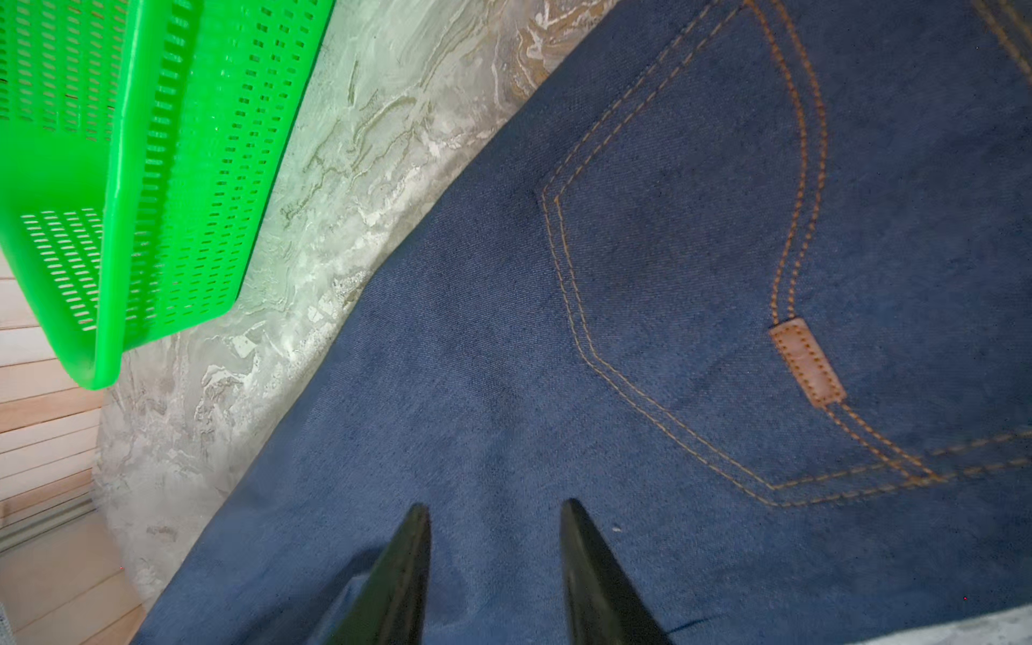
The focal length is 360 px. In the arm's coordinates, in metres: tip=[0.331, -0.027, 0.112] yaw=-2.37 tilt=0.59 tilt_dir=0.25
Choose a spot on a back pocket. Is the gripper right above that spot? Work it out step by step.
Back pocket: pixel (697, 251)
Spot straight below the gripper: (577, 405)
Offset right in the picture ≈ 0.042 m
Offset up in the picture ≈ 0.065 m
Picture right, in the arm's axes = (cos(yaw), sin(yaw)) = (cos(-2.37), sin(-2.37)) = (-0.717, -0.697)
Picture up, in the arm's axes = (-sin(yaw), cos(yaw)) = (0.697, -0.717)
Move = offset right × picture right + offset up × picture up = 0.042 × (-0.717, -0.697) + 0.065 × (0.697, -0.717) = (0.015, -0.076) m
Goal = tip + move = (0.331, -0.027) + (0.015, -0.076) = (0.346, -0.103) m
Length of the move = √(0.015² + (-0.076)²) = 0.077 m
Lined up (within 0.02 m)? 0.077 ≥ 0.02, so no
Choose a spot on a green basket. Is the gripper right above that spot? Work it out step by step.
Green basket: pixel (167, 167)
Spot straight below the gripper: (577, 405)
Offset right in the picture ≈ -0.197 m
Offset up in the picture ≈ 0.103 m
Picture right, in the arm's axes = (cos(yaw), sin(yaw)) = (cos(-2.37), sin(-2.37)) = (-0.717, -0.697)
Picture up, in the arm's axes = (-sin(yaw), cos(yaw)) = (0.697, -0.717)
Move = offset right × picture right + offset up × picture up = -0.197 × (-0.717, -0.697) + 0.103 × (0.697, -0.717) = (0.213, 0.063) m
Goal = tip + move = (0.331, -0.027) + (0.213, 0.063) = (0.544, 0.036) m
Length of the move = √(0.213² + 0.063²) = 0.222 m
Lined up (within 0.02 m)? 0.222 ≥ 0.02, so no
